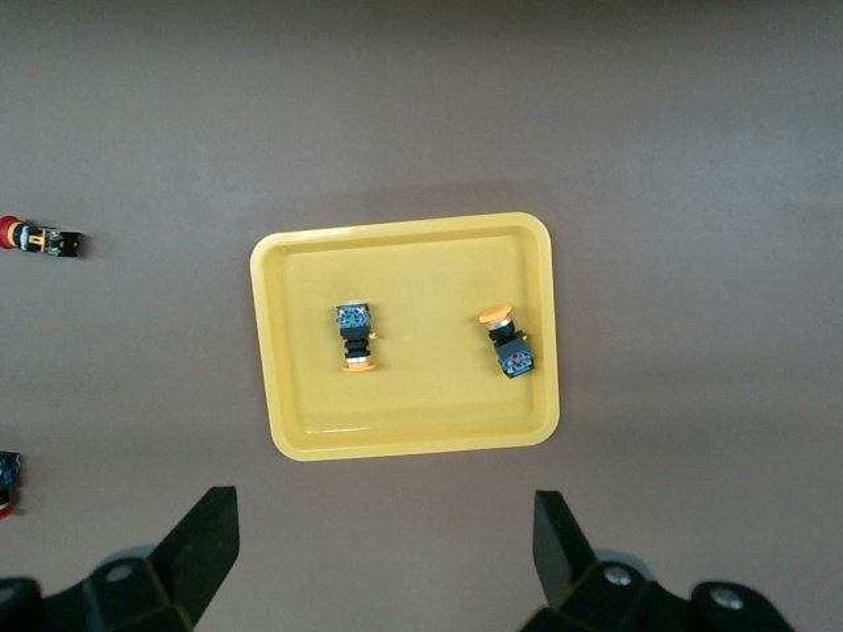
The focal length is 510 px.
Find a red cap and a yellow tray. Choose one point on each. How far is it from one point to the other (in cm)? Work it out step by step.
Red cap: pixel (8, 232), depth ~ 56.7 cm
Yellow tray: pixel (410, 410), depth ~ 61.1 cm
Gap across the image ~ 49.5 cm
Depth gap = 61.1 - 56.7 = 4.4 cm
Total distance = sqrt(gap across the image**2 + depth gap**2) = sqrt(49.5**2 + 4.4**2) = 49.7 cm
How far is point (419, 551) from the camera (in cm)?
63.2
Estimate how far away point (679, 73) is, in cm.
55.4
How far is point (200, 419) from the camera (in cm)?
62.1
